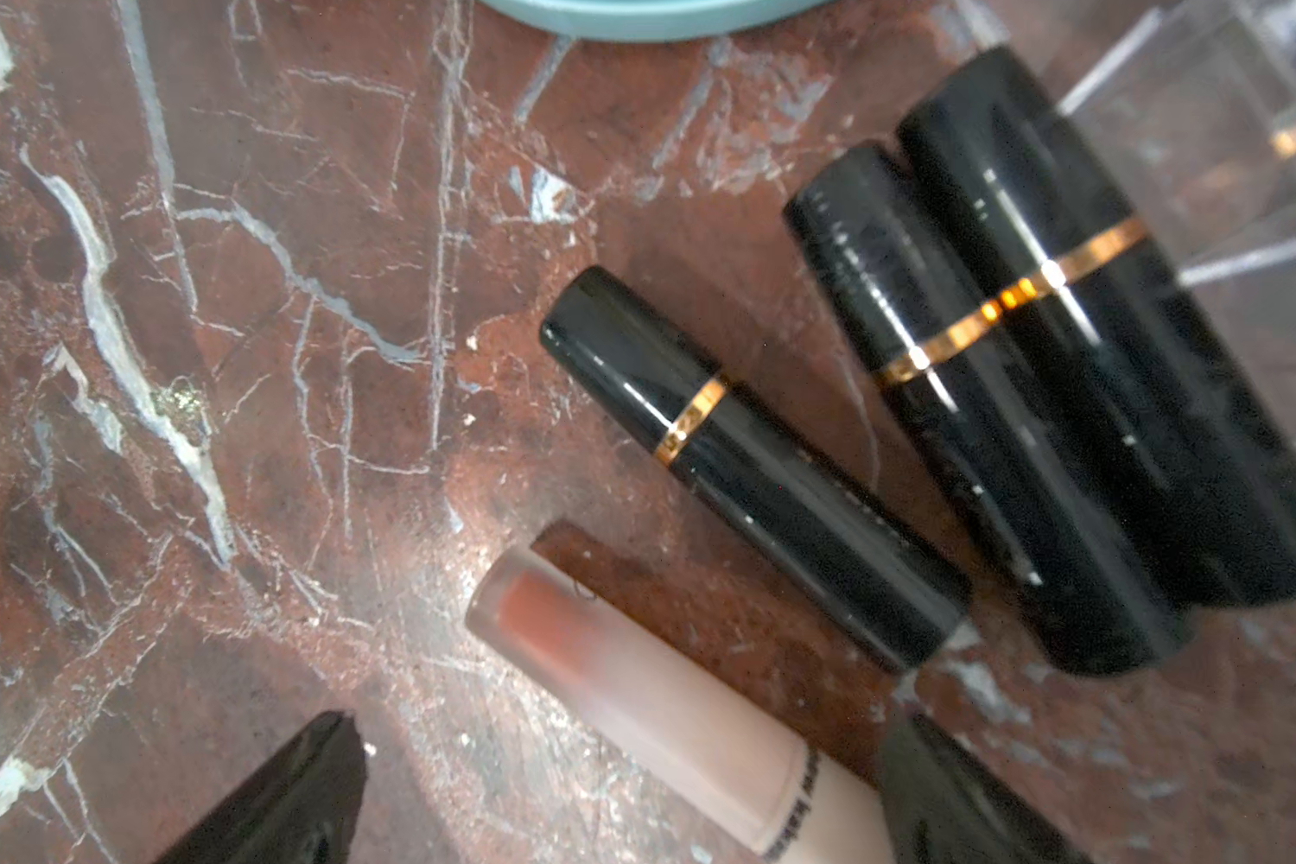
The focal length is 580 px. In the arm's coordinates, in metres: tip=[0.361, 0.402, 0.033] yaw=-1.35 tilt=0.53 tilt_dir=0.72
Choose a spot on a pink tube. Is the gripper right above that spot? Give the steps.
Pink tube: at (659, 708)
Going straight down, the gripper lands at: (628, 721)
Error right in the picture ≈ 0.005 m
Error up in the picture ≈ 0.003 m
Picture right, in the arm's axes = (cos(yaw), sin(yaw)) = (cos(-1.35), sin(-1.35)) = (0.219, -0.976)
Picture up, in the arm's axes = (-sin(yaw), cos(yaw)) = (0.976, 0.219)
Move = error right × picture right + error up × picture up = 0.005 × (0.219, -0.976) + 0.003 × (0.976, 0.219) = (0.004, -0.004) m
Target = tip + move = (0.361, 0.402) + (0.004, -0.004) = (0.365, 0.398) m
Length of the move = √(0.004² + (-0.004)²) = 0.006 m
Lined up (within 0.02 m)? 0.006 < 0.02, so yes
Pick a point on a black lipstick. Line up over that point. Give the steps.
Black lipstick: at (752, 466)
Going straight down, the gripper lands at: (628, 721)
Error right in the picture ≈ 0.021 m
Error up in the picture ≈ 0.041 m
Picture right, in the arm's axes = (cos(yaw), sin(yaw)) = (cos(-1.35), sin(-1.35)) = (0.219, -0.976)
Picture up, in the arm's axes = (-sin(yaw), cos(yaw)) = (0.976, 0.219)
Move = error right × picture right + error up × picture up = 0.021 × (0.219, -0.976) + 0.041 × (0.976, 0.219) = (0.045, -0.012) m
Target = tip + move = (0.361, 0.402) + (0.045, -0.012) = (0.406, 0.390) m
Length of the move = √(0.045² + (-0.012)²) = 0.047 m
Lined up to begin with (within 0.02 m)? 0.047 ≥ 0.02, so no
